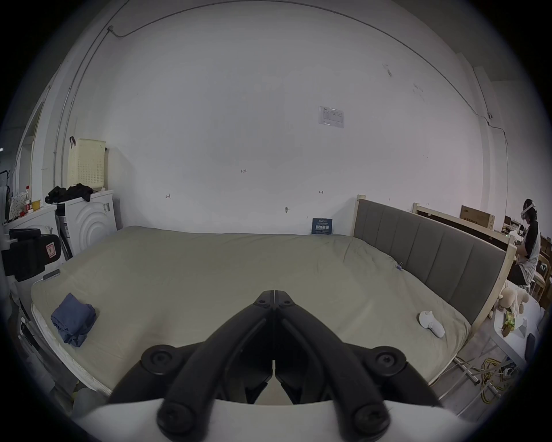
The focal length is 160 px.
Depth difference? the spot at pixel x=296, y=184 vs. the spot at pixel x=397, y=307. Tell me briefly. Around 79cm, I think.
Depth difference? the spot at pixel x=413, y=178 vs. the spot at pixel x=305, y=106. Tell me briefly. Around 23cm, I think.
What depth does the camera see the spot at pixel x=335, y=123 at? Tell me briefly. The camera is 113cm from the spot at pixel x=335, y=123.
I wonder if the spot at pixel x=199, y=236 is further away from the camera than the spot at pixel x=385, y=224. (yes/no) Yes
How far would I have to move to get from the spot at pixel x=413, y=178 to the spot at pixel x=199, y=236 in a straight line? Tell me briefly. approx 211cm
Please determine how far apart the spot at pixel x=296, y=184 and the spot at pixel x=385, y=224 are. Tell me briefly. Straight line: 70cm.
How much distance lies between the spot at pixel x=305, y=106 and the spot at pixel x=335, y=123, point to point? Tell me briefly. Straight line: 28cm.
